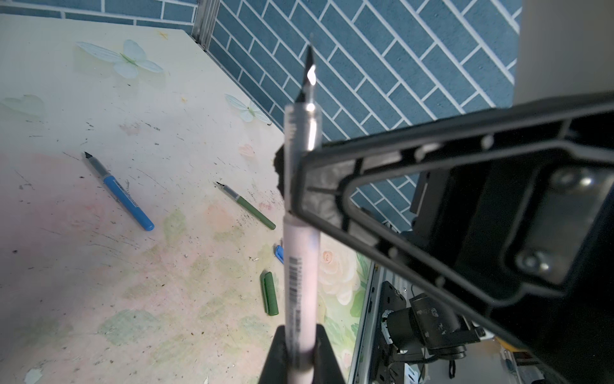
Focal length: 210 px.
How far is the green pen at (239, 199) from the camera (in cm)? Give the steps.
True size ~ 12.6 cm
Edges: (216, 181), (274, 228)
Size in the image = sqrt((274 - 216)**2 + (228 - 181)**2) = 75 px
Distance from the camera = focal length * true size / size in the image = 210 * 12.6 / 75 = 35.3 cm
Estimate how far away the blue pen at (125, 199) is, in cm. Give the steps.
True size ~ 12.7 cm
Edges: (85, 152), (151, 230)
Size in the image = sqrt((151 - 85)**2 + (230 - 152)**2) = 102 px
Distance from the camera = focal length * true size / size in the image = 210 * 12.7 / 102 = 26.1 cm
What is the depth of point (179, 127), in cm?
38.2
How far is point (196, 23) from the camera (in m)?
0.562
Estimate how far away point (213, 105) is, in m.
0.463
